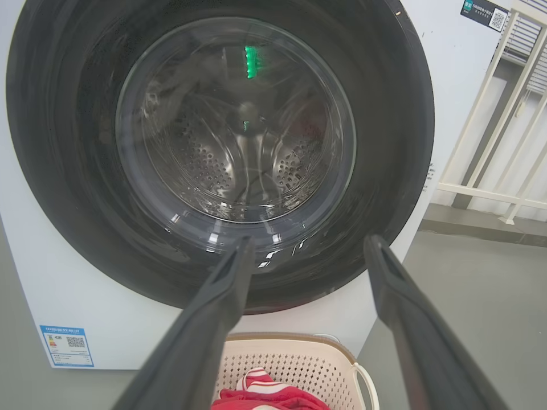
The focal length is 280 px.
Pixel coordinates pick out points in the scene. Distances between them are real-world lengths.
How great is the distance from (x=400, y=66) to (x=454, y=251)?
4.130 feet

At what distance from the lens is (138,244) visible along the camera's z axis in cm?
39.6

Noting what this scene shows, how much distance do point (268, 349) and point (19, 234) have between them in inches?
16.93

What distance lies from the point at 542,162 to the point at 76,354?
82.38 inches

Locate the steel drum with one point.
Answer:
[240, 165]

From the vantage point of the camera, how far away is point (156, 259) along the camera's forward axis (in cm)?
40.6

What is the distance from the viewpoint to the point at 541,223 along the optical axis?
61.77 inches

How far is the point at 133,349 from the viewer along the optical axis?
1.703ft

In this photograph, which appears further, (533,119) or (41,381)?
(533,119)

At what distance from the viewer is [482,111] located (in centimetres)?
134.2

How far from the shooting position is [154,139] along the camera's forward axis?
1.302ft

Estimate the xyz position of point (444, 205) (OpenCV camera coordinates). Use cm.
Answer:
(109.5, 0.5, 164.1)

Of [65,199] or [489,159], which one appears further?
[489,159]

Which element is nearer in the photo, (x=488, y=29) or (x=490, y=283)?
(x=488, y=29)

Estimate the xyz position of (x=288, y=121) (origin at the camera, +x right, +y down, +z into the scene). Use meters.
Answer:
(0.022, -0.112, 0.380)

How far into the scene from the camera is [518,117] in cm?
133.2

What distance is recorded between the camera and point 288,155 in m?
0.405

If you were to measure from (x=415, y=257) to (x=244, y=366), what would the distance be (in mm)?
916
